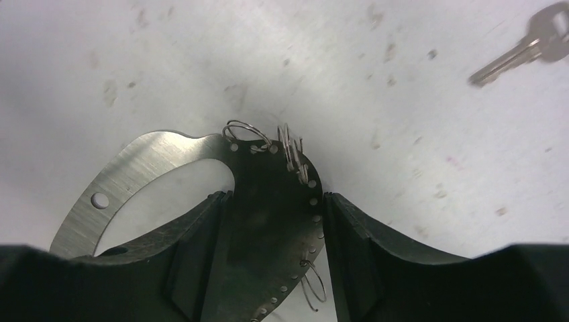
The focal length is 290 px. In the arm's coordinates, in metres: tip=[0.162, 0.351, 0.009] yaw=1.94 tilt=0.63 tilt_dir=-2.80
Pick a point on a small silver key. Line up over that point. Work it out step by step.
Small silver key: at (544, 45)
Where the gripper would land: (276, 196)
Offset right in the image ~ 0.126 m
Offset up in the image ~ 0.074 m
Image right, in the arm's axes = (cos(yaw), sin(yaw)) = (cos(1.94), sin(1.94)) = (-0.361, 0.933)
Image up, in the arm's axes = (-sin(yaw), cos(yaw)) = (-0.933, -0.361)
Move = offset right * image right + offset up * image up = 0.126 * (-0.361, 0.933) + 0.074 * (-0.933, -0.361) = (-0.115, 0.091) m
Target = tip + move = (0.162, 0.351) + (-0.115, 0.091) = (0.047, 0.442) m
Length of the move = sqrt((-0.115)**2 + 0.091**2) = 0.147 m
Already lined up (within 0.02 m)? 0.147 >= 0.02, so no
